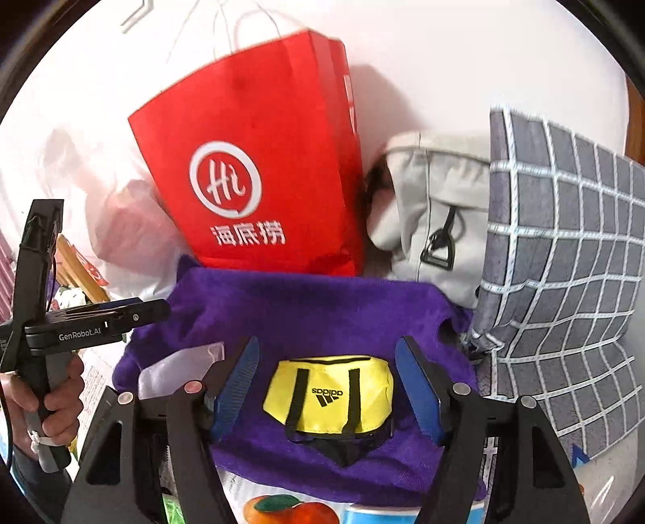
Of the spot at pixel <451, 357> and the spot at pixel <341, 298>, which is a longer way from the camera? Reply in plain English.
It's the spot at pixel <341, 298>.

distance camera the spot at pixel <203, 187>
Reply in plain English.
I'd estimate 22.5 centimetres.

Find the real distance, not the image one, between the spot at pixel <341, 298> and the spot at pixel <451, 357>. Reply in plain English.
~13.0 centimetres

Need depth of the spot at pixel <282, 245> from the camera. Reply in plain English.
That's 25.8 centimetres.

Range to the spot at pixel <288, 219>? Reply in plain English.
Somewhere near 23.3 centimetres.

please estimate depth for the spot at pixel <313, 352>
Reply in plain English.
That's 24.0 centimetres.

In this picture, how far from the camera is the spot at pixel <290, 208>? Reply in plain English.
About 22.5 centimetres.

